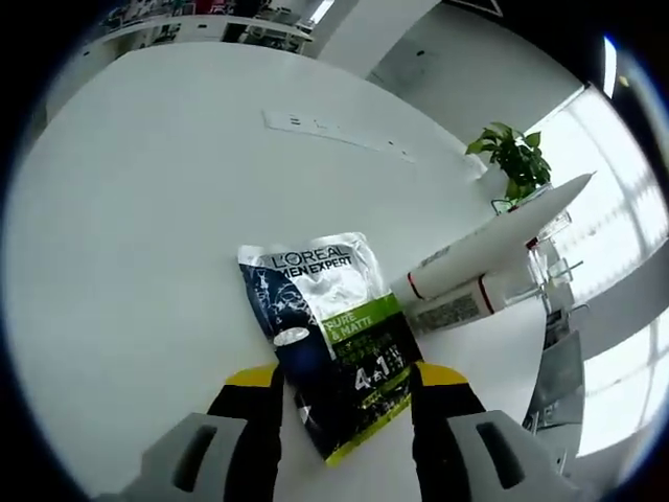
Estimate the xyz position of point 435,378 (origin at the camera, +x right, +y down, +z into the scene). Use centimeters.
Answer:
(3.9, 4.8, 8.0)

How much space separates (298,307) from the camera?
138mm

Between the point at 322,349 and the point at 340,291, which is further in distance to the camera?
the point at 340,291

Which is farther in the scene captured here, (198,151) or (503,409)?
(503,409)

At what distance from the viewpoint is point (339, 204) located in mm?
209

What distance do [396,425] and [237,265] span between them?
0.543 ft

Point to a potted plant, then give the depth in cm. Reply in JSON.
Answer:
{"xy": [512, 157], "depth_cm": 57.5}

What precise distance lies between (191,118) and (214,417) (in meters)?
0.27

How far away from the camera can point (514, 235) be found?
97 millimetres

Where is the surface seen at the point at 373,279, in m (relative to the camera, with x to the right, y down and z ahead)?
(0.024, 0.012, 0.181)

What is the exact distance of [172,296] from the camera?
0.10 meters

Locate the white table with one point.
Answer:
(137, 209)

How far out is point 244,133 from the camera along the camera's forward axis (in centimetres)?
18.6

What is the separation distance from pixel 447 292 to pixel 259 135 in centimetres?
23.4

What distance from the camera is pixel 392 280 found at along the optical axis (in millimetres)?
194

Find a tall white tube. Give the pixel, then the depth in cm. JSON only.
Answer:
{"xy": [490, 241], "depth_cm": 10.8}

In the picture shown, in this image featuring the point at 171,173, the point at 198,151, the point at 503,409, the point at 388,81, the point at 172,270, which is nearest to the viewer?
the point at 172,270

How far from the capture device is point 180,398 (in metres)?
0.08

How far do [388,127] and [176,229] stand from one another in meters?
0.47

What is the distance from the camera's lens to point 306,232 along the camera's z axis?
17.3 cm

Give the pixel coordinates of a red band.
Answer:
(485, 295)
